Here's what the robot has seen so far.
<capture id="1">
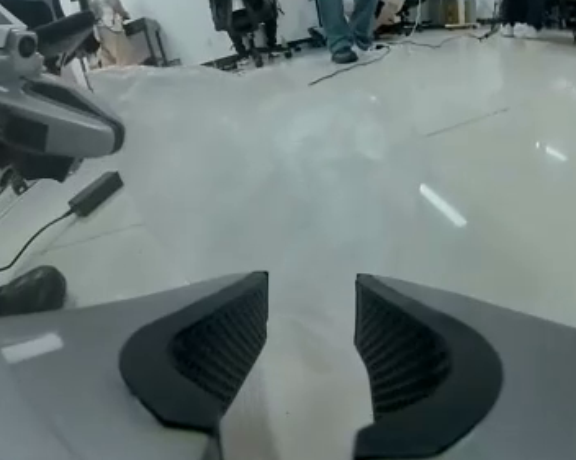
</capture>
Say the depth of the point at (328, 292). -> 8.7in.
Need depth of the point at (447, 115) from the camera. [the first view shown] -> 15.1in.
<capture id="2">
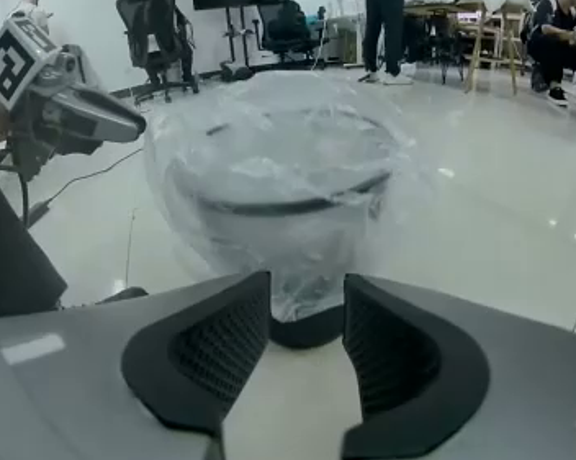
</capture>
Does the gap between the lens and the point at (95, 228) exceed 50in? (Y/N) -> N.
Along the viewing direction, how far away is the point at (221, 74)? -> 111.3in.
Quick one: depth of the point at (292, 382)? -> 12.6in.
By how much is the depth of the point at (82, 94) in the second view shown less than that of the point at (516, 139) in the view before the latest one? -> 2.4in.
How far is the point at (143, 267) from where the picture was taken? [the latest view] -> 19.4in.
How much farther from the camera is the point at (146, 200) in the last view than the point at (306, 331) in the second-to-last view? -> 19.2in.
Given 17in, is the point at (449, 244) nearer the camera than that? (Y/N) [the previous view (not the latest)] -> Y.
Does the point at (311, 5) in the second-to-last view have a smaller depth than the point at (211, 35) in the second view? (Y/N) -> Y.
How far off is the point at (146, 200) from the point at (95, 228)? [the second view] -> 6.5in.
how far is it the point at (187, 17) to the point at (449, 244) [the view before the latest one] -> 143.9in.
